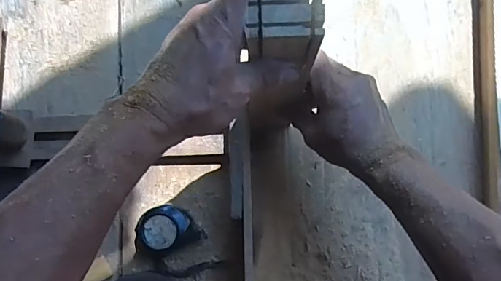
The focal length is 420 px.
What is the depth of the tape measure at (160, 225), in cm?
50.1
